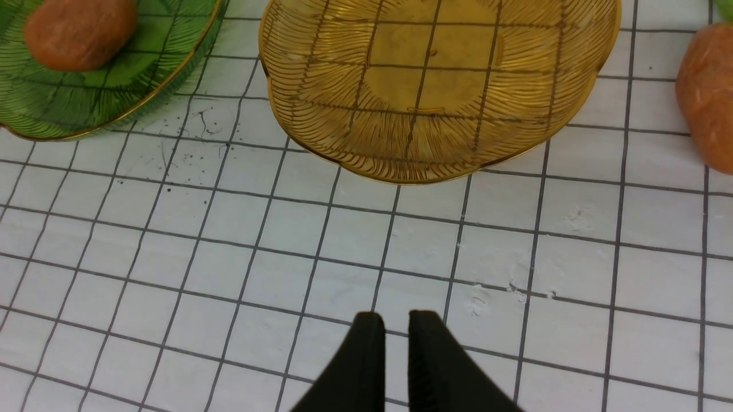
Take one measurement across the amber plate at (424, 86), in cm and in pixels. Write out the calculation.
Actual span ≈ 22.1 cm
Edge pixels: (269, 91), (590, 91)
Apparent span = 590 − 269 = 321 px
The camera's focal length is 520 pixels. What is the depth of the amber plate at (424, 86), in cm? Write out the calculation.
Distance from the camera = focal length × actual span / apparent span = 520 × 22.1 / 321 = 35.8 cm
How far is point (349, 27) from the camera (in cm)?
42.7
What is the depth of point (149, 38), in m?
0.473
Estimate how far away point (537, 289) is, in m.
0.326
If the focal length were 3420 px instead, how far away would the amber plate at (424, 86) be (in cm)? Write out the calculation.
Distance from the camera = focal length × actual span / apparent span = 3420 × 22.1 / 321 = 235.5 cm
